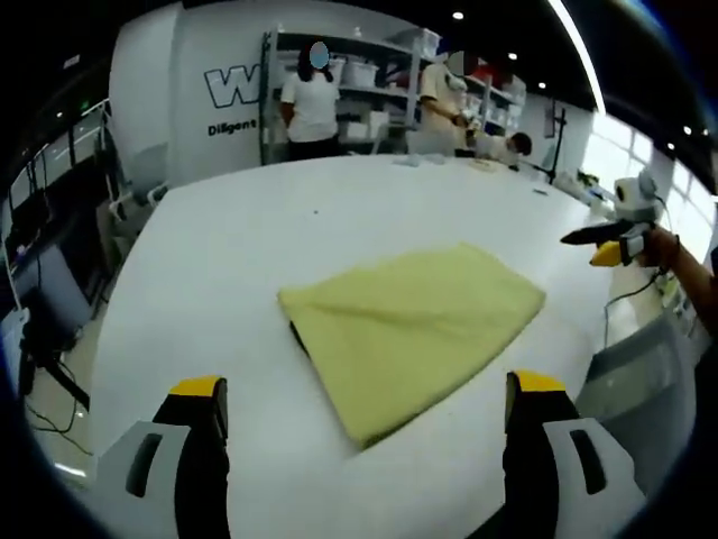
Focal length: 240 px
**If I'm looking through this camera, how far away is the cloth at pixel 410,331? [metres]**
0.27 m

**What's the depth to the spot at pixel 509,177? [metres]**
1.19 m

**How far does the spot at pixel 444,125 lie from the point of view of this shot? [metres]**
1.37 m

